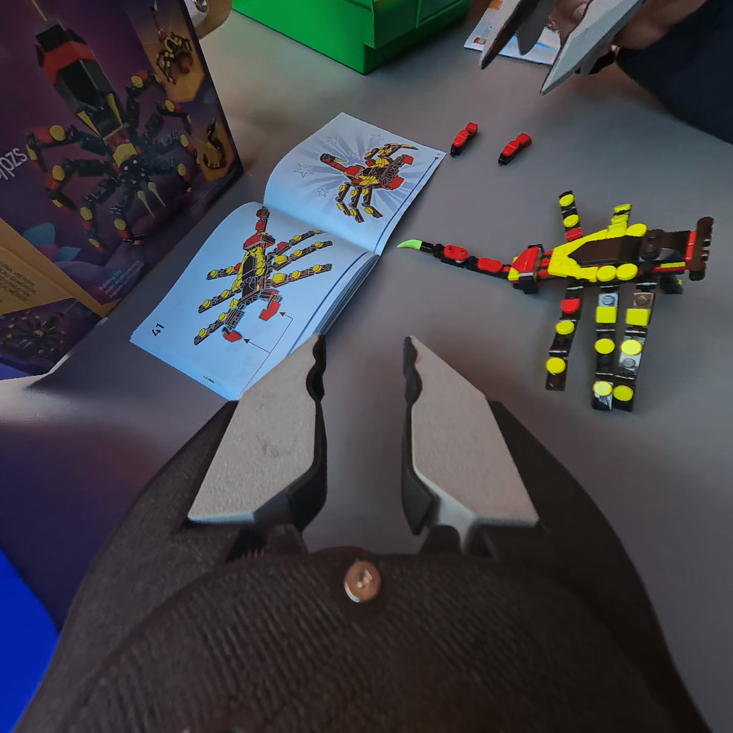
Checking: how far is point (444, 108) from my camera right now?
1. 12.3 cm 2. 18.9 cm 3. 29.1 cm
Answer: 3.
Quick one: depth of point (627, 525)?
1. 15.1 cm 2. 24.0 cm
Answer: 1.
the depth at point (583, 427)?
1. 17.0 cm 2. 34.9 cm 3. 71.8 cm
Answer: 1.
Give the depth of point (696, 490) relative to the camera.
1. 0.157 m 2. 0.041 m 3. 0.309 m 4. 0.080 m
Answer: 1.
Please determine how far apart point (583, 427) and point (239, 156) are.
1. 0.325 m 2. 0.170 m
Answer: 1.
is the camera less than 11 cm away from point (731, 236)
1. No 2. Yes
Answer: 1.
